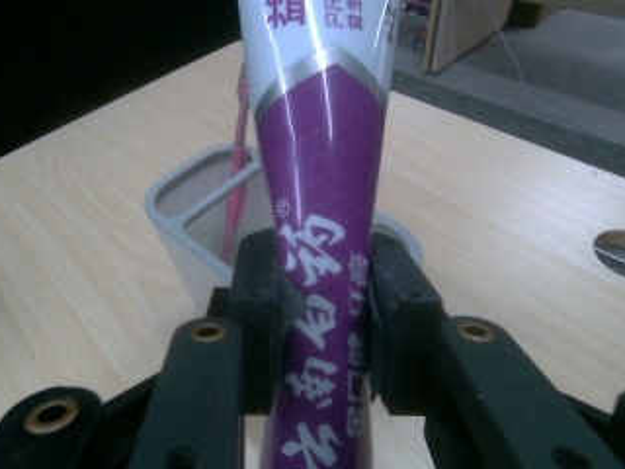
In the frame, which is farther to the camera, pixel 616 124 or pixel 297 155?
pixel 616 124

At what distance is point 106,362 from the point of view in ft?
0.959

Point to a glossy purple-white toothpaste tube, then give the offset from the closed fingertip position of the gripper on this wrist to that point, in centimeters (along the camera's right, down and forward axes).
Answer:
(323, 147), offset (0.3, -2.3, -3.1)

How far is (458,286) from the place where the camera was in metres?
0.325

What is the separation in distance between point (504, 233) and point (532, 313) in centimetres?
7.4

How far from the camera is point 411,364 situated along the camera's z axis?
0.254 ft

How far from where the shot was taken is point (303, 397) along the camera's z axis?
3.21 inches

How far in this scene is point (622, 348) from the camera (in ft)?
0.952

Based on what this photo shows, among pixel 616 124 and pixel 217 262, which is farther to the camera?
pixel 616 124

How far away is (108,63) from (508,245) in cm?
55.5

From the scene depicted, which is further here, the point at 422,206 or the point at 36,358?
the point at 422,206

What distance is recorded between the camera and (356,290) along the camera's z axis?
84 millimetres

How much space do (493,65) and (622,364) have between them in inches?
71.75

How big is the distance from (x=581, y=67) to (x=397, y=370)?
2.120 m

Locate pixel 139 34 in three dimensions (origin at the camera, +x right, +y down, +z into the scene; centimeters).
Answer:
(-24.7, -28.7, 58.6)

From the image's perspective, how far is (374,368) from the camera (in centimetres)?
8.3

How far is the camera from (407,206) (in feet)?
1.252

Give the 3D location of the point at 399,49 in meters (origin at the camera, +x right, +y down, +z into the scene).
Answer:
(0.393, -0.843, 1.970)
